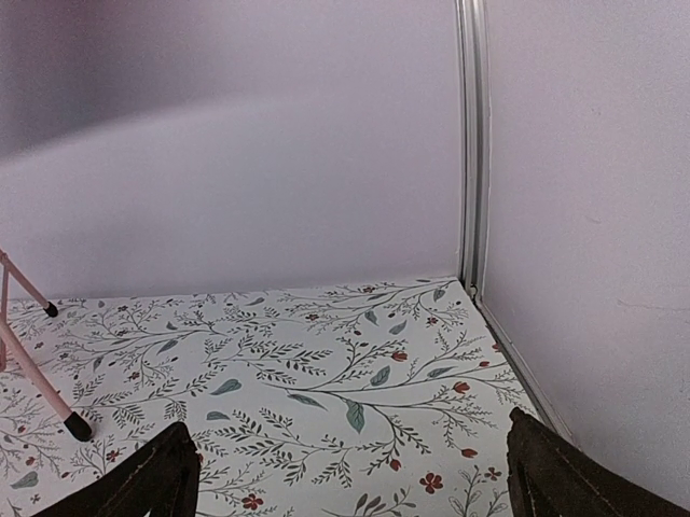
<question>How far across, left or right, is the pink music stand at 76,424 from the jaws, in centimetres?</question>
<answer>left: 24.4 cm</answer>
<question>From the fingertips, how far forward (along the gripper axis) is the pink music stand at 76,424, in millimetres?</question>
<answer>96 mm</answer>
